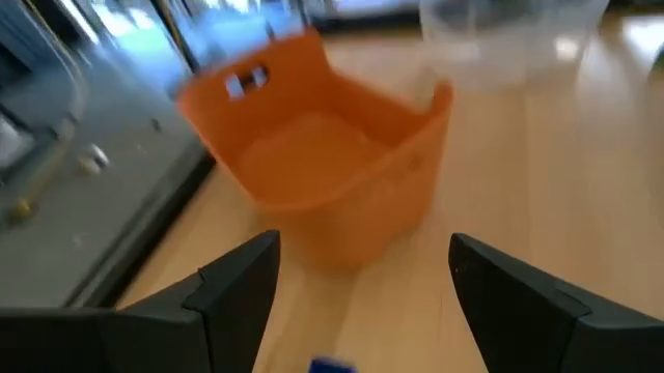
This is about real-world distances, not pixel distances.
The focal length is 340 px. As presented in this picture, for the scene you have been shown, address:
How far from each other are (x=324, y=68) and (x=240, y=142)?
0.485ft

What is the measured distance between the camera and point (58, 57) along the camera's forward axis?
11.115 ft

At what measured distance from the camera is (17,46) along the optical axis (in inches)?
123.72

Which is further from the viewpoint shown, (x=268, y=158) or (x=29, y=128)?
(x=29, y=128)

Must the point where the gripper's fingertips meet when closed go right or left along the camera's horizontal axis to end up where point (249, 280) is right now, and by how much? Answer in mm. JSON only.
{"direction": "left", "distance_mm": 30}

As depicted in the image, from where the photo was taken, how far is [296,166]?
0.431 meters

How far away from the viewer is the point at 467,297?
0.306 ft

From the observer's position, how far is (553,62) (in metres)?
0.441

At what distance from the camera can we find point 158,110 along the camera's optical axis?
8.592ft

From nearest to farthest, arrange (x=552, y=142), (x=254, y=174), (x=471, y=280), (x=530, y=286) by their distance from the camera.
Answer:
(x=530, y=286), (x=471, y=280), (x=552, y=142), (x=254, y=174)

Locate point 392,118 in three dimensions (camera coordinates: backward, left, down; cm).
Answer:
(-37.0, -6.3, -7.8)

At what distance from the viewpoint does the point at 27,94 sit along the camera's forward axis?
3212 mm

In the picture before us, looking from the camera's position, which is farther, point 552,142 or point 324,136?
point 324,136

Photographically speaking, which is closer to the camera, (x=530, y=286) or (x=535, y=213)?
(x=530, y=286)

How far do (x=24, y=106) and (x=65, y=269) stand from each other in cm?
233.2

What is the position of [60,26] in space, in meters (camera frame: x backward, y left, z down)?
(-3.331, 2.752, -1.637)

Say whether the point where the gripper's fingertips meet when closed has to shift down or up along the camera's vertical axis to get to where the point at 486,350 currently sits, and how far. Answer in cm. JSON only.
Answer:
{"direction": "down", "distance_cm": 2.2}

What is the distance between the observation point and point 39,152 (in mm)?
2474

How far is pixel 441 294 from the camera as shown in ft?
0.977

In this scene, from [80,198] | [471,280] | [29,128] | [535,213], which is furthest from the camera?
[29,128]

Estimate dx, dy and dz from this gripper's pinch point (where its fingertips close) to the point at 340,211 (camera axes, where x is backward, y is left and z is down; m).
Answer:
(-0.124, 0.006, -0.003)

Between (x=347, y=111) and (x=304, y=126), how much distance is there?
7.0 cm

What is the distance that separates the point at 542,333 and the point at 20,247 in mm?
2588

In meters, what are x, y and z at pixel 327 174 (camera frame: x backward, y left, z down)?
(-0.408, 0.009, -0.018)

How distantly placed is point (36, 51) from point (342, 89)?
424.8 cm

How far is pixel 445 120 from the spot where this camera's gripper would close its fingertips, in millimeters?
170

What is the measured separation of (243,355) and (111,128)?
3.092 meters
